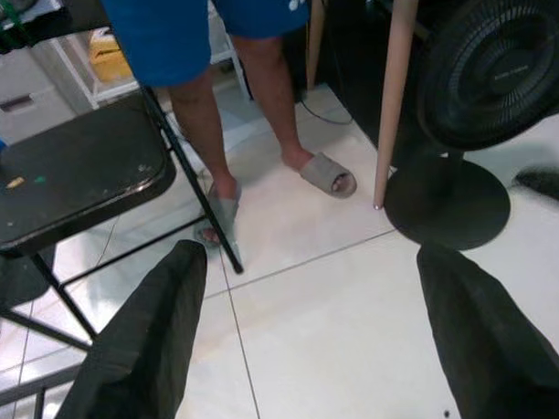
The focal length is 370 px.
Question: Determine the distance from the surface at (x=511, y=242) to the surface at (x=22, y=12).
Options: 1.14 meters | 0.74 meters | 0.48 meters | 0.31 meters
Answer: 1.14 meters

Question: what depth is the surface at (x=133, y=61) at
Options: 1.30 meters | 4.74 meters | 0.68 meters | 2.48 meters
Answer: 0.68 meters

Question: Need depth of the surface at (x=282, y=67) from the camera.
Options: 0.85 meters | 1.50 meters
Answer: 0.85 meters

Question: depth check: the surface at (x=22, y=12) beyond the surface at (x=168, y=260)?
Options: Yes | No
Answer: Yes

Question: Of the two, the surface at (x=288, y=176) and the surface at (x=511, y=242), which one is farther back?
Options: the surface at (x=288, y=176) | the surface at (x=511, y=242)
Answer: the surface at (x=288, y=176)

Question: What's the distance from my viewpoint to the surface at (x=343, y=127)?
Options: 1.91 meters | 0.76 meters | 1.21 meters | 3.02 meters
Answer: 1.21 meters

